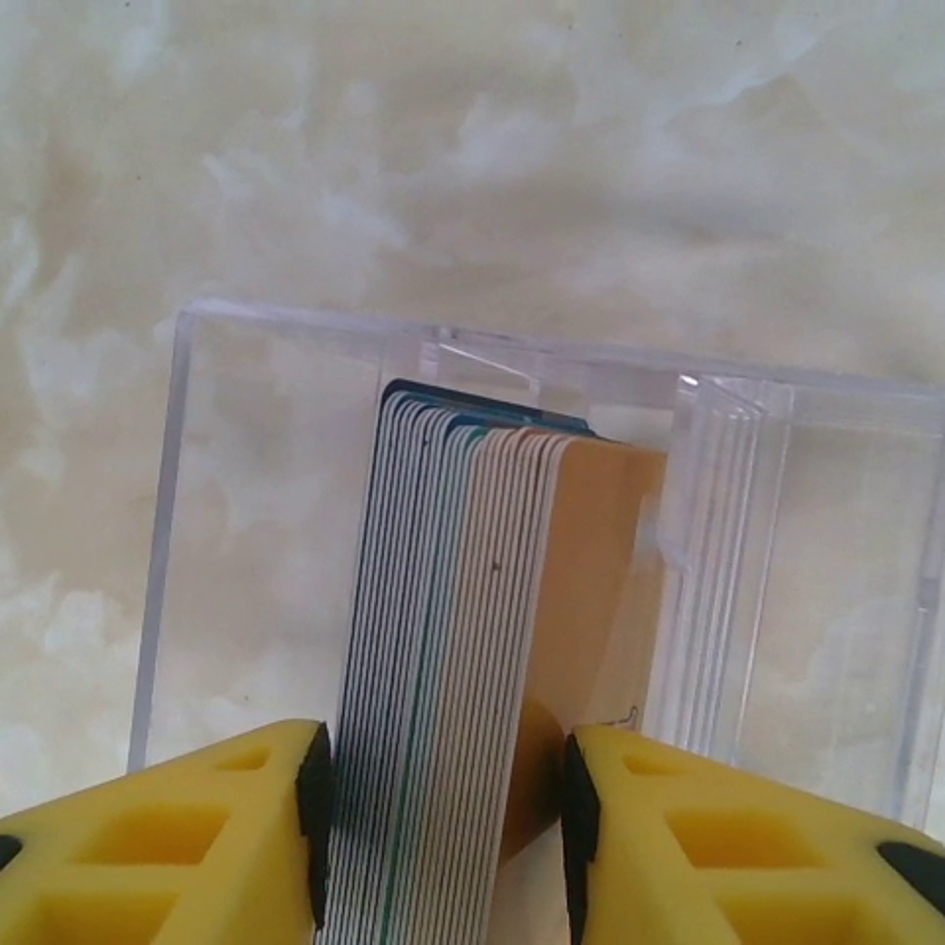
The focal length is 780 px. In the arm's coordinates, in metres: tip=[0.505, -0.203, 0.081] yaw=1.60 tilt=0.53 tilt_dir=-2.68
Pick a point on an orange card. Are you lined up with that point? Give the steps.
Orange card: pixel (603, 534)
Going straight down, the gripper lands at: (448, 761)
Offset right in the image ≈ 0.018 m
Offset up in the image ≈ 0.027 m
Image right, in the arm's axes = (cos(yaw), sin(yaw)) = (cos(1.60), sin(1.60)) = (-0.029, 1.000)
Image up, in the arm's axes = (-sin(yaw), cos(yaw)) = (-1.000, -0.029)
Move = offset right × image right + offset up × image up = 0.018 × (-0.029, 1.000) + 0.027 × (-1.000, -0.029) = (-0.028, 0.017) m
Goal = tip + move = (0.505, -0.203) + (-0.028, 0.017) = (0.477, -0.186) m
Distance to move = √((-0.028)² + 0.017²) = 0.033 m
Lined up (within 0.02 m)? 0.033 ≥ 0.02, so no
